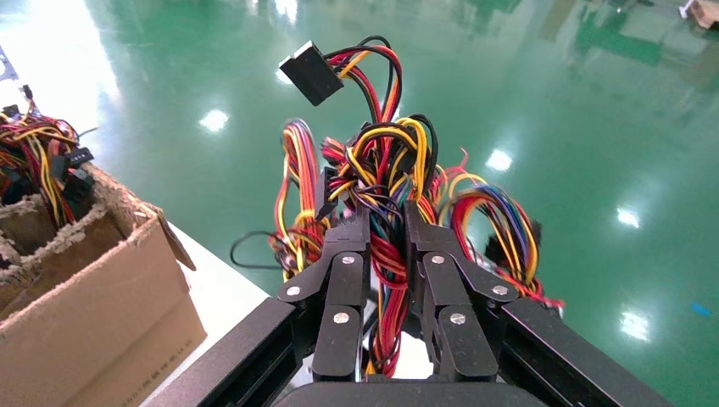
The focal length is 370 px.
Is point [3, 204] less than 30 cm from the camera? Nope
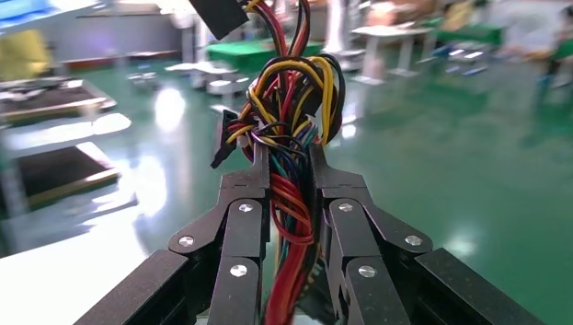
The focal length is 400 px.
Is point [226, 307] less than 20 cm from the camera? Yep
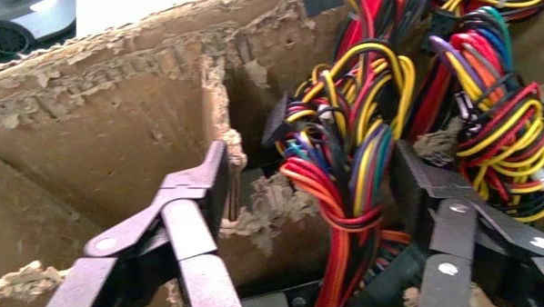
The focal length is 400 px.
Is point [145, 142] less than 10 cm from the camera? Nope
